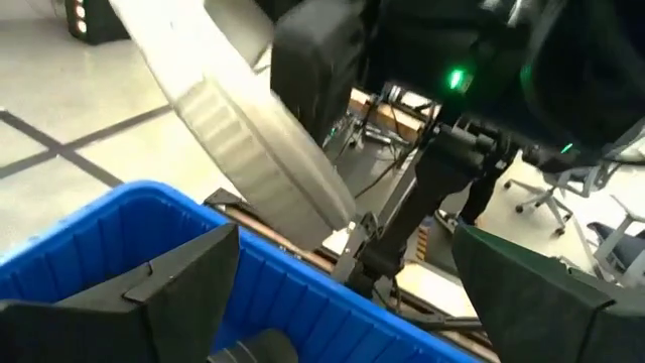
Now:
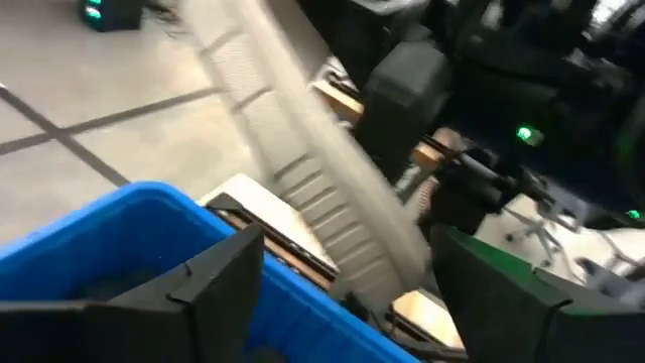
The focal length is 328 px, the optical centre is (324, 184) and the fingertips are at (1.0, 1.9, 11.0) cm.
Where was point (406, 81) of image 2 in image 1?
[308, 32]
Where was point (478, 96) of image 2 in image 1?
[409, 48]
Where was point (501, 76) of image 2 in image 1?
[426, 25]
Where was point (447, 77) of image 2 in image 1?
[358, 28]
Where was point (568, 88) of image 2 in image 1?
[486, 31]
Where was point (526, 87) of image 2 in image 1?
[451, 33]
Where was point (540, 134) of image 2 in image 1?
[469, 77]
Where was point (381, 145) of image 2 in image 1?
[294, 95]
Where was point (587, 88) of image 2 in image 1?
[501, 29]
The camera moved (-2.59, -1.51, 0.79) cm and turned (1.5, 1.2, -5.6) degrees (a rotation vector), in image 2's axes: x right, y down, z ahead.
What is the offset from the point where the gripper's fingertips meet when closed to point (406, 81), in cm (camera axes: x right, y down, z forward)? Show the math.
In image 1: (308, 32)
Lens distortion: small
Corrected for the turn = (308, 32) rotated by (-1.5, -1.2, 5.6) degrees = (316, 41)
Parallax in x = 316 - 406 = -90 px
Pixels from centre = 316 - 324 = -8 px
Depth = (focal length * move right - pixels from centre * move ahead) / parallax = (328 * (-2.59) - (-8) * 0.79) / (-90) = (-849.52 - (-6.32)) / (-90) = -843.2 / (-90) = 9.4 cm
Right of the camera = (x - centre x) * depth / focal length = (406 - 324) * 9.4 / 328 = 2.4 cm
Down from the camera = (y - centre y) * depth / focal length = (81 - 184) * 9.4 / 328 = -3.0 cm
Offset = (right, down, depth) - fingertips = (2.4, -3.0, 9.4) - (1.0, 1.9, 11.0) = (1.4, -4.9, -1.6) cm
Between the fingers? no
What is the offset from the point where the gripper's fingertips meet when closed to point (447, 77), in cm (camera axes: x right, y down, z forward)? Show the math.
In image 1: (358, 28)
Lens distortion: small
Corrected for the turn = (358, 28) rotated by (-1.5, -1.2, 5.6) degrees = (365, 42)
Parallax in x = 365 - 447 = -82 px
Pixels from centre = 365 - 324 = 41 px
Depth = (focal length * move right - pixels from centre * move ahead) / parallax = (328 * (-2.59) - 41 * 0.79) / (-82) = (-849.52 - 32.39) / (-82) = -881.91 / (-82) = 10.8 cm
Right of the camera = (x - centre x) * depth / focal length = (447 - 324) * 10.8 / 328 = 4.1 cm
Down from the camera = (y - centre y) * depth / focal length = (77 - 184) * 10.8 / 328 = -3.5 cm
Offset = (right, down, depth) - fingertips = (4.1, -3.5, 10.8) - (1.0, 1.9, 11.0) = (3.1, -5.4, -0.2) cm
Between the fingers? no
